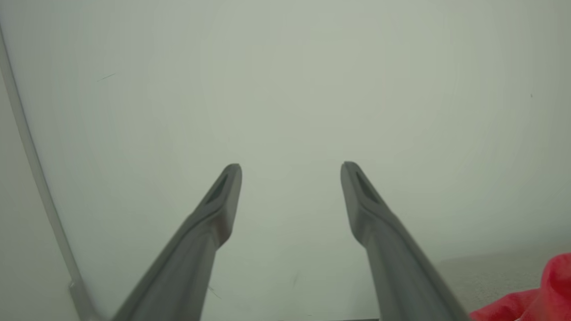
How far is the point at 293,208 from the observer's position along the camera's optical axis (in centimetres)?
67.5

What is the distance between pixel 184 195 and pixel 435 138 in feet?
2.156

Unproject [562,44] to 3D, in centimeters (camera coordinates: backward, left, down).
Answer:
(-51.7, -56.4, -23.8)

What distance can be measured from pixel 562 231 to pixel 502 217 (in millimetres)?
150

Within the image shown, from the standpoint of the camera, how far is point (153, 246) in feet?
2.488

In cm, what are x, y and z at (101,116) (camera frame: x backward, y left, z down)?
(-69.7, 50.8, -12.2)

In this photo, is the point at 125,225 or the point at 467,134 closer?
the point at 467,134

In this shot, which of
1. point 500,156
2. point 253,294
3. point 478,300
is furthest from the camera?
point 253,294

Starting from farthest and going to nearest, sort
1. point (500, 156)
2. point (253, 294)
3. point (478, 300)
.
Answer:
point (253, 294), point (500, 156), point (478, 300)

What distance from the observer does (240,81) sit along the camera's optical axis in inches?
24.73

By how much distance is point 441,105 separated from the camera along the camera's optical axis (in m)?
0.575

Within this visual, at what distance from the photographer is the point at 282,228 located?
0.691 meters

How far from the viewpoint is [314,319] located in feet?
2.422

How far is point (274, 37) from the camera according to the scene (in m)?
0.598

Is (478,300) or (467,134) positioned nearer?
(478,300)

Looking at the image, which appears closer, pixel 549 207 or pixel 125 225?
pixel 549 207

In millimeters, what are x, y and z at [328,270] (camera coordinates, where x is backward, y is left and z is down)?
(-700, -125, 315)

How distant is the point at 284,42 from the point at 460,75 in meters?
0.387

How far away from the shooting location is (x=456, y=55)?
0.552 metres

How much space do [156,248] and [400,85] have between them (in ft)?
2.654

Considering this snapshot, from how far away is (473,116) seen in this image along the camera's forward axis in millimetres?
568

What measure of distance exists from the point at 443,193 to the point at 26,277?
1.170 m

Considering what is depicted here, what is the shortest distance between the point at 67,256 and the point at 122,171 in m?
0.398
